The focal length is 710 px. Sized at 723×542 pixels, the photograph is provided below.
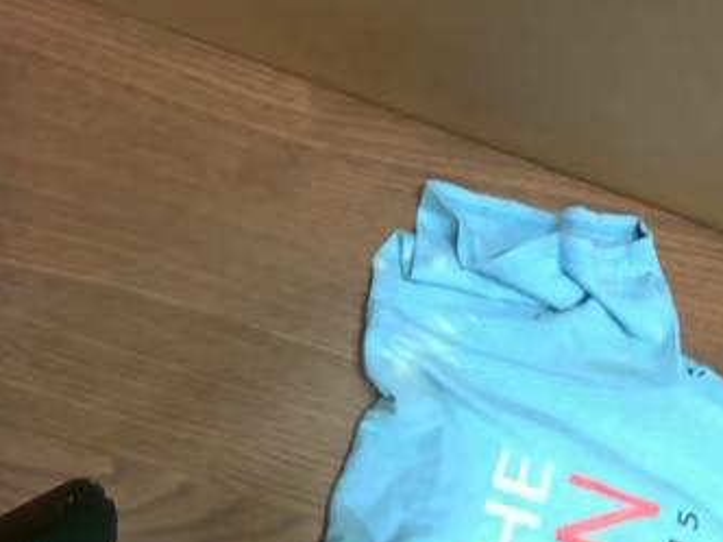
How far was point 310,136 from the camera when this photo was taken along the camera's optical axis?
1.501 feet

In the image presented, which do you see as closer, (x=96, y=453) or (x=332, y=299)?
(x=96, y=453)

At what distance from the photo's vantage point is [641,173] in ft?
1.430

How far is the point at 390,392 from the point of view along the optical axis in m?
0.412

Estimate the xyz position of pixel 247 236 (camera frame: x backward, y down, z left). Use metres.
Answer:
(-0.434, -0.021, 0.066)

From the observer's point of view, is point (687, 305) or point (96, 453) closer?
point (96, 453)

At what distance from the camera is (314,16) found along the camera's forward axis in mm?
406

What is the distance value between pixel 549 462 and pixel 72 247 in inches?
11.86

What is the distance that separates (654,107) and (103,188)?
31.9cm

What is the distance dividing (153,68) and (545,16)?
24.9cm

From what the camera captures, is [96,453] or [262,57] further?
[262,57]

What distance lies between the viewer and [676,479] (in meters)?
0.413

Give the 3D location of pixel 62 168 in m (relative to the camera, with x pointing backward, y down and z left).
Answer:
(-0.436, -0.059, 0.172)

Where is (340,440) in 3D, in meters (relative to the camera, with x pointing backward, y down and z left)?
(-0.404, 0.096, 0.011)

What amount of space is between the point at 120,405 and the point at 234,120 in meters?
0.182

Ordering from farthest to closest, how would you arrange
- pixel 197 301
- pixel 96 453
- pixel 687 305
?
pixel 687 305 > pixel 197 301 > pixel 96 453

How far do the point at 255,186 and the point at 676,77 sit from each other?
0.819 ft

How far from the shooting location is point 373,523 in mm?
390

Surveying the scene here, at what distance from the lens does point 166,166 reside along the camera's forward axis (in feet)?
1.450

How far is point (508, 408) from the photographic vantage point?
41.6cm

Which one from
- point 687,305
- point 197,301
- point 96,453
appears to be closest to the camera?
point 96,453

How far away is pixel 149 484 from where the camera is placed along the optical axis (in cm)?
38.9

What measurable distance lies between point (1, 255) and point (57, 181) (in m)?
0.052
